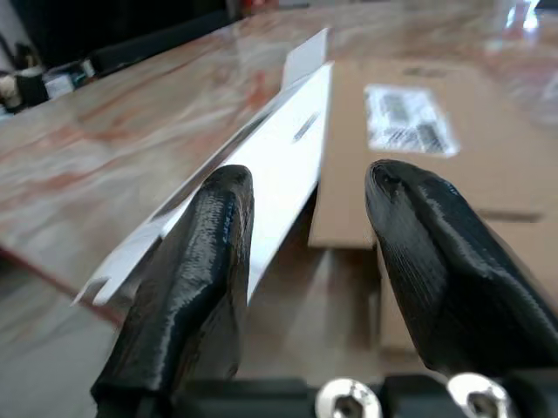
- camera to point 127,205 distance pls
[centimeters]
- 26.9 centimeters
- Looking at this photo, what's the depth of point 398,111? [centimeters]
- 21.9 centimeters
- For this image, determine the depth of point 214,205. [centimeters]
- 6.8 centimeters
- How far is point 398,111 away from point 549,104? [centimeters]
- 15.7 centimeters
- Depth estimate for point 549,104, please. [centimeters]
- 28.0 centimeters
